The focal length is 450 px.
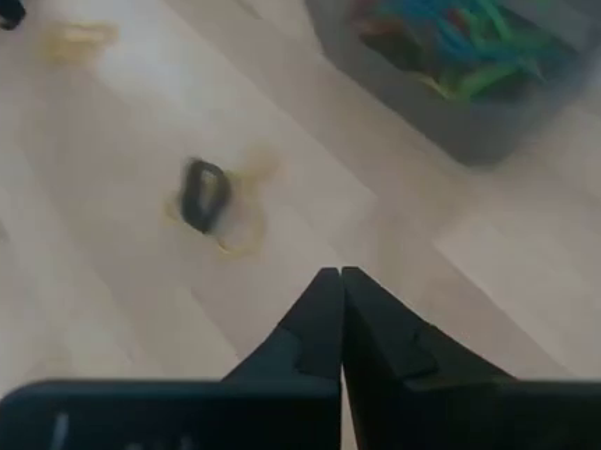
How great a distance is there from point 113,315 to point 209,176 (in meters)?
0.121

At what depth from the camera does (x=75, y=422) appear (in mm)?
34

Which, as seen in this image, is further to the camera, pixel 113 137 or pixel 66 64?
pixel 66 64

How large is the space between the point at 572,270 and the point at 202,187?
0.808 ft

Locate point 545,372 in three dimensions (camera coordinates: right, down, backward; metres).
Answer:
(0.137, 0.083, -0.255)

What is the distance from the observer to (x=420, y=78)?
32.8 cm

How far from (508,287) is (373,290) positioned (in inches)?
8.53

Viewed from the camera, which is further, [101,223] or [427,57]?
[101,223]

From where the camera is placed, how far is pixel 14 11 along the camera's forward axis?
223 millimetres

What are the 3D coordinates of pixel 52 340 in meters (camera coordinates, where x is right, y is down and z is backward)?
(-0.179, 0.083, -0.320)

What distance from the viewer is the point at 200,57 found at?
1.310ft

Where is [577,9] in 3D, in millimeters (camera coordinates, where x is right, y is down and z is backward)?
(191, -149, -314)

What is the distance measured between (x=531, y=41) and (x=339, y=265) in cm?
21.7

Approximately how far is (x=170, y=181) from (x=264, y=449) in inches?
13.30

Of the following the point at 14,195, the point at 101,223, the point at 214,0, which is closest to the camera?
the point at 101,223

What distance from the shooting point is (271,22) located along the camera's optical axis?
1.310ft

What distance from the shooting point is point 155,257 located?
330 millimetres

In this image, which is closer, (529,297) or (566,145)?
(529,297)

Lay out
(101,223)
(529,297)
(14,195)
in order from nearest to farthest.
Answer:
(529,297)
(101,223)
(14,195)

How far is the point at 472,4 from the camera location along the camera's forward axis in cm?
34.8

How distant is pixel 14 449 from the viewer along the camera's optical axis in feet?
0.113

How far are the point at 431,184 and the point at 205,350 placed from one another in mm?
188

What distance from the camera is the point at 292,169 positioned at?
13.26 inches
